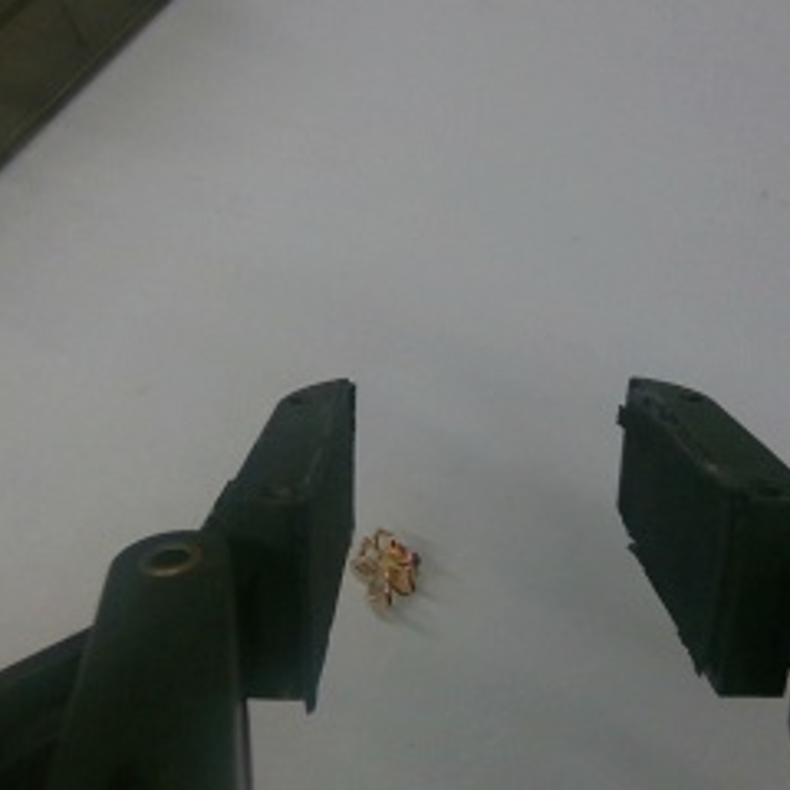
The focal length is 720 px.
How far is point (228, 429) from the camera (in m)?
0.190
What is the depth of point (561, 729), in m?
0.152
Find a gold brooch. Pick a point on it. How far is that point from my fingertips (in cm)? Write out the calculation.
Where the fingertips would meet: pixel (483, 435), depth: about 11.2 cm
Gold brooch: pixel (386, 564), depth: about 16.7 cm
Forward = object depth - fingertip depth = 16.7 - 11.2 = 5.5 cm
Right of the fingertips: about -1.8 cm
Down from the fingertips: about 3.3 cm
Distance = sqrt(forward^2 + right^2 + down^2) = sqrt(5.5^2 + (-1.8)^2 + 3.3^2) = 6.7 cm
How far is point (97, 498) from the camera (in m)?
0.183
